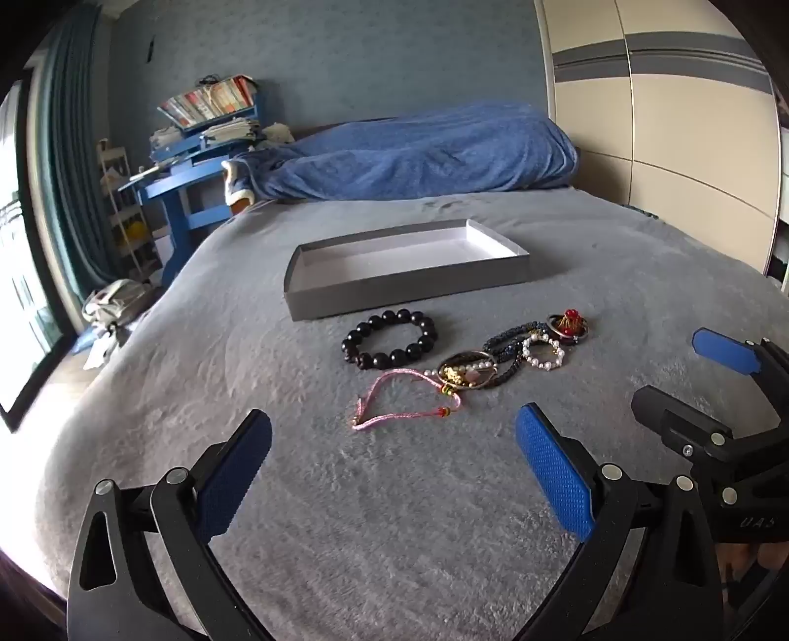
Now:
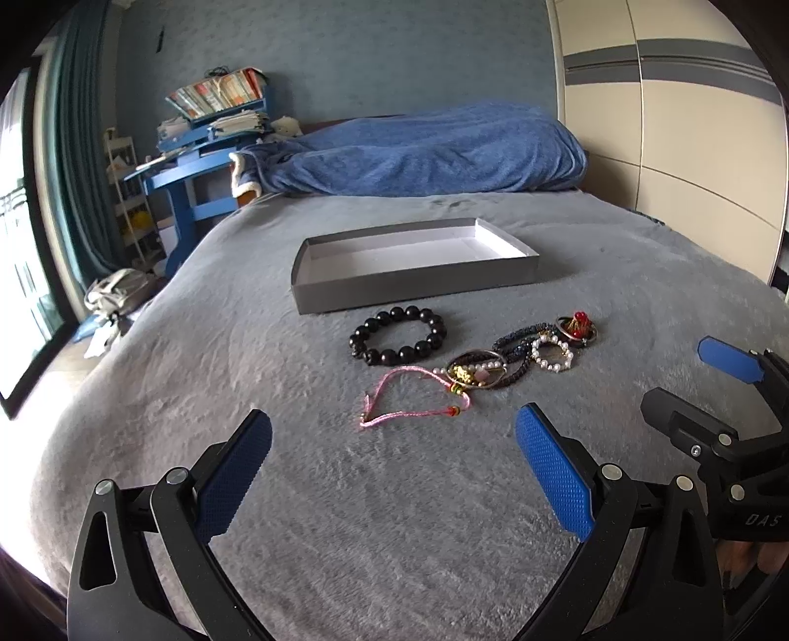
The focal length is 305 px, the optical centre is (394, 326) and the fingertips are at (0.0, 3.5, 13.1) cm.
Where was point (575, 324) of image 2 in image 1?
[566, 321]
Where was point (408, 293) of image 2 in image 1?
[401, 296]
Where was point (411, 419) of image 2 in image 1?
[403, 421]
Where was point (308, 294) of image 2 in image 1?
[301, 300]
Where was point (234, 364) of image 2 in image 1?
[231, 371]
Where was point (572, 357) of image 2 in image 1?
[563, 355]
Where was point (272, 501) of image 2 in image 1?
[269, 503]
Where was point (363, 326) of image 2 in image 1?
[355, 331]
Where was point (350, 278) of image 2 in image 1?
[343, 283]
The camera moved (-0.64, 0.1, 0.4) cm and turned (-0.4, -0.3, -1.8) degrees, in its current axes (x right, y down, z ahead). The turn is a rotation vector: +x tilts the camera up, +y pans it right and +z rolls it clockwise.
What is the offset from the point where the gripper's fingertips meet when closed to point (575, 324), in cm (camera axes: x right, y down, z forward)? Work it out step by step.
Match in image 1: (566, 321)
Lens distortion: too large to triangulate
Depth ≈ 25.0 cm
Right of the camera ≈ 17.0 cm
Down from the camera ≈ -0.2 cm
Offset = (right, down, depth) − fingertips = (17.0, -0.2, 25.0) − (0.0, 3.5, 13.1) = (17.0, -3.7, 11.9) cm
Between the fingers? no
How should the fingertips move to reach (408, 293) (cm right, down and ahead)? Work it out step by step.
Match in image 1: (401, 296)
Lens distortion: small
Without the rotation = (401, 296) rotated by (0.4, 0.3, 1.8) degrees = (404, 294)
Parallax in x = 404 − 408 = -4 px, too small to triangulate
Depth ≈ 32.8 cm
Right of the camera = (x − centre x) × depth ÷ focal length = (408 − 394) × 32.8 ÷ 305 = 1.5 cm
Down from the camera = (y − centre y) × depth ÷ focal length = (293 − 326) × 32.8 ÷ 305 = -3.5 cm
Offset = (right, down, depth) − fingertips = (1.5, -3.5, 32.8) − (0.0, 3.5, 13.1) = (1.5, -7.0, 19.7) cm
Between the fingers? no
